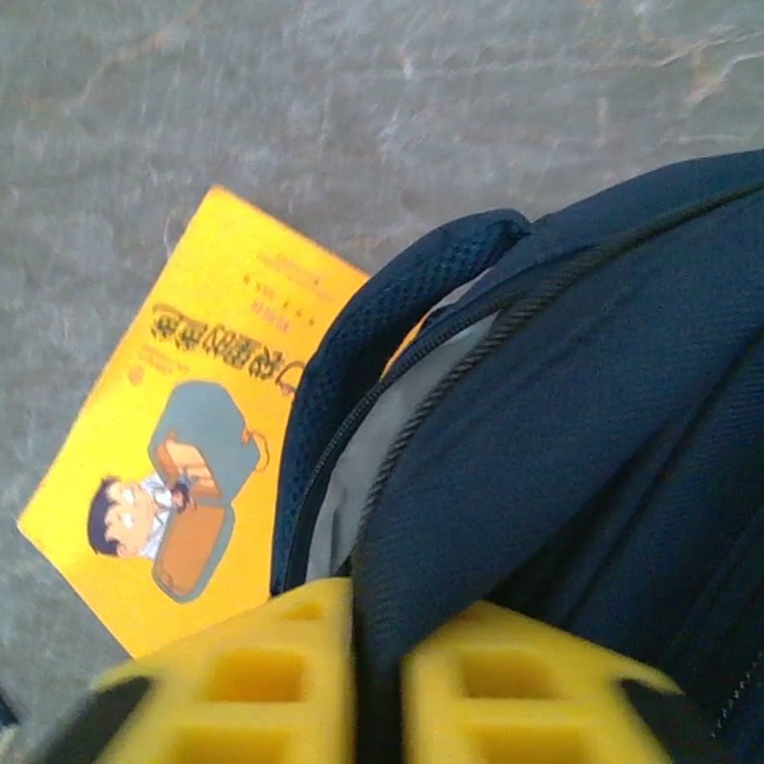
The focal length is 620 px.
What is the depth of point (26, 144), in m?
0.42
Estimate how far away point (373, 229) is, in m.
0.30
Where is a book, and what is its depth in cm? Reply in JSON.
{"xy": [152, 505], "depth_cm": 30.3}
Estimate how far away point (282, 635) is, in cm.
7.3
